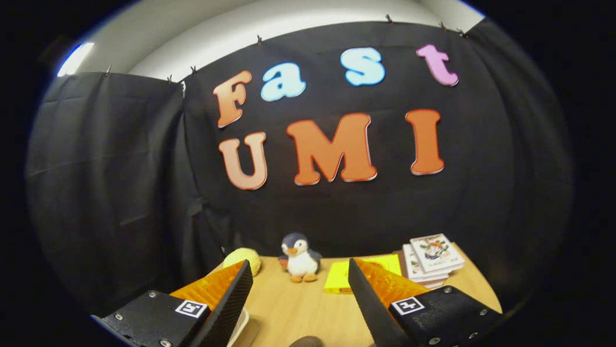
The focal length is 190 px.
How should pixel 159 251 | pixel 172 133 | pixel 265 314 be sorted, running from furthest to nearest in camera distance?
pixel 172 133
pixel 159 251
pixel 265 314

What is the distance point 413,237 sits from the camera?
710 millimetres

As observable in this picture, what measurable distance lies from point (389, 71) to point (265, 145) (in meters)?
0.709

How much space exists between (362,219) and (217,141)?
905 mm

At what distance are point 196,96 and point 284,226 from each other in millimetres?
1123

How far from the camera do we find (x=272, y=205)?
3.023ft

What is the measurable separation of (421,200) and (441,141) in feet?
0.988

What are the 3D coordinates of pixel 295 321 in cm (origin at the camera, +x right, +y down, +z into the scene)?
(-3.1, 49.0, 39.0)

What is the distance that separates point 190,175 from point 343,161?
939 millimetres

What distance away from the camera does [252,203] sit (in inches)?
38.18

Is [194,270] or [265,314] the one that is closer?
[265,314]

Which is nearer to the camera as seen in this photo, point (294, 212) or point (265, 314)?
point (265, 314)

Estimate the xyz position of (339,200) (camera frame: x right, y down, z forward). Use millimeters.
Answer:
(136, 132, 804)

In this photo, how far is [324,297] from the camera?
0.489m

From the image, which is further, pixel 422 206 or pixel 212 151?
pixel 212 151

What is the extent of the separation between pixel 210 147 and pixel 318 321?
3.649 feet

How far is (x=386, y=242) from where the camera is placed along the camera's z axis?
0.751 metres

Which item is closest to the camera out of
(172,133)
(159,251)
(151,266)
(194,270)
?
(151,266)

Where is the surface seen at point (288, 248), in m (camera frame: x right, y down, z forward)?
(-0.065, 0.299, 0.618)

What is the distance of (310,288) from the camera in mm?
552

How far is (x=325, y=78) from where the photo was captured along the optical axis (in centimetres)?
76.9

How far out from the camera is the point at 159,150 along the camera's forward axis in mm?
884

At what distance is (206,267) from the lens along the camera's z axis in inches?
38.19
